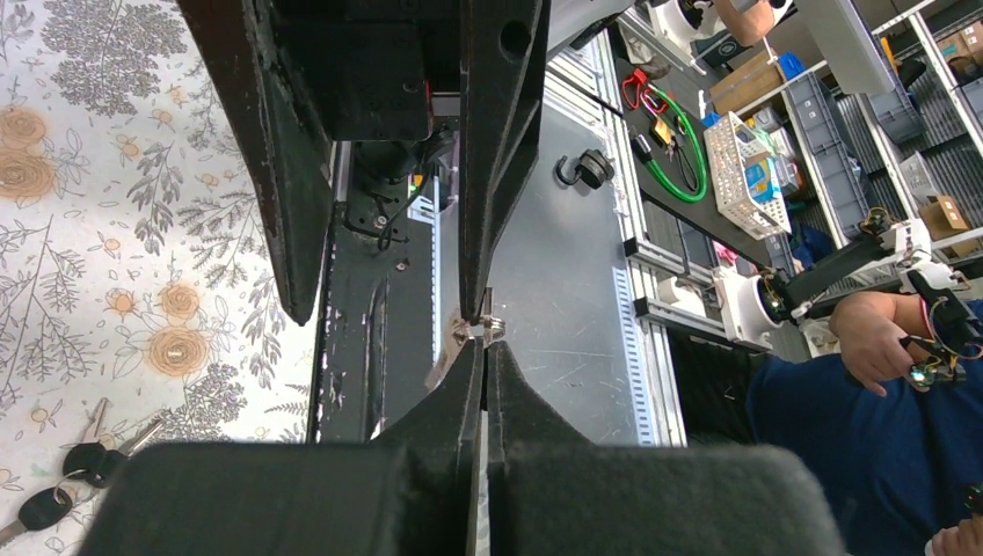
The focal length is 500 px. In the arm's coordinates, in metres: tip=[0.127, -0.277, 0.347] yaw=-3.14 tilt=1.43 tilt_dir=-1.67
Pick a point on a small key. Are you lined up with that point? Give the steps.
Small key: at (45, 509)
Where the gripper would land if lowered straight down: (225, 480)
Gap right in the picture ≈ -0.099 m
Gap up in the picture ≈ -0.027 m
Picture right, in the arm's axes = (cos(yaw), sin(yaw)) = (cos(-3.14), sin(-3.14)) = (-1.000, -0.002)
Picture up, in the arm's axes = (-sin(yaw), cos(yaw)) = (0.002, -1.000)
Move = gap right * picture right + gap up * picture up = -0.099 * (-1.000, -0.002) + (-0.027) * (0.002, -1.000) = (0.099, 0.027) m
Goal = tip + move = (0.127, -0.277) + (0.099, 0.027) = (0.226, -0.250) m
Length of the move = sqrt(0.099^2 + 0.027^2) = 0.103 m
Lined up (within 0.02 m)? 0.103 >= 0.02, so no
